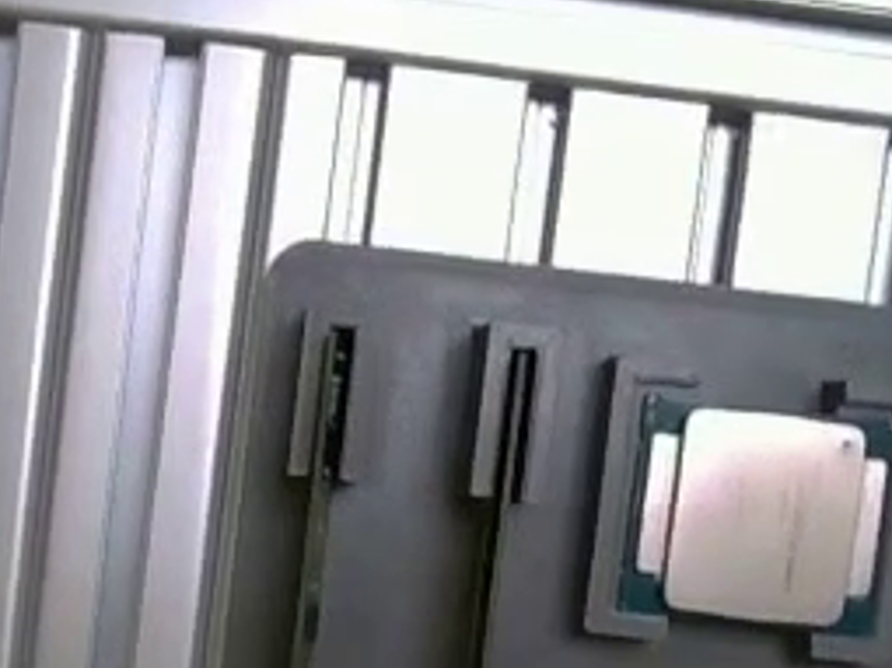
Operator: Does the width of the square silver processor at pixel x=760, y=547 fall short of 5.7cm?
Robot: yep
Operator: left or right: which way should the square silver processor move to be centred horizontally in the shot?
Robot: left
